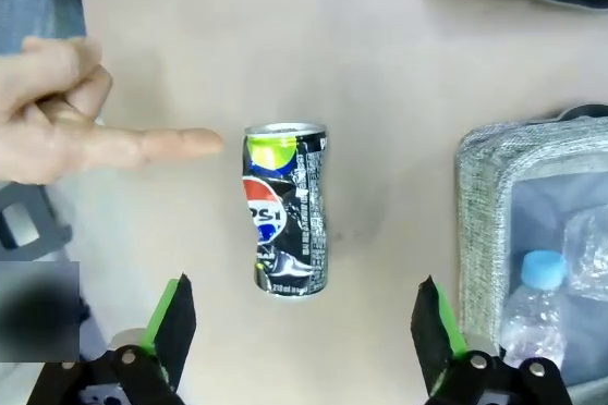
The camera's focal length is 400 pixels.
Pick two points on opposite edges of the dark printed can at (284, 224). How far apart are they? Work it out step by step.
Actual size ≈ 12.1 cm
Edge pixels: (284, 123), (284, 296)
Size in pixels = 296 − 123 = 173 px
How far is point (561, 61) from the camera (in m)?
0.238
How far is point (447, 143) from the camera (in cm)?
26.7
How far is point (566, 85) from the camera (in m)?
0.242
